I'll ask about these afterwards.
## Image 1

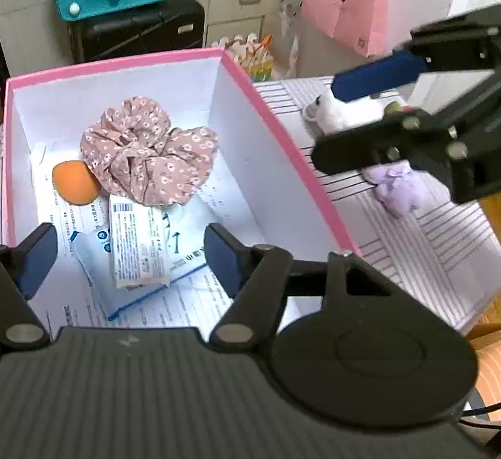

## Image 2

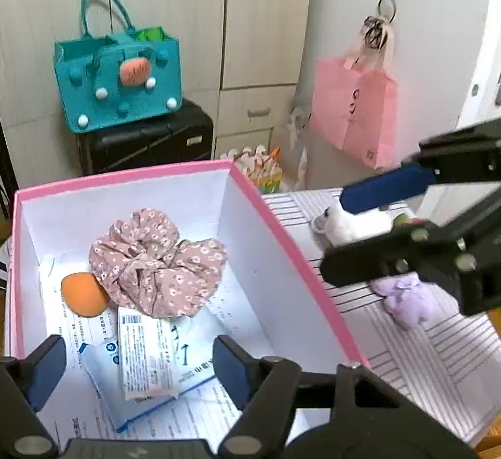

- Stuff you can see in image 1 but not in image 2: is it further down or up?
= down
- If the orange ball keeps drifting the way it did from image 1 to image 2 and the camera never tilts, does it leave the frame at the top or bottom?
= bottom
